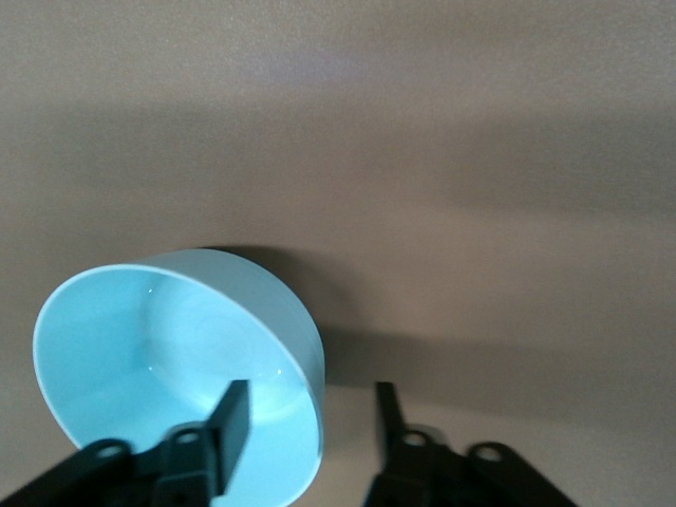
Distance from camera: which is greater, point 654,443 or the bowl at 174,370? The bowl at 174,370 is more distant.
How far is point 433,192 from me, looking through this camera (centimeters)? 15 cm, roughly.
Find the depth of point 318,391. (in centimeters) Depth: 14 cm.
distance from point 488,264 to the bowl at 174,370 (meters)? Looks like 0.16 m.
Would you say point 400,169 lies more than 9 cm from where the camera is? yes
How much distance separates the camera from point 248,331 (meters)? It's about 0.19 m away.
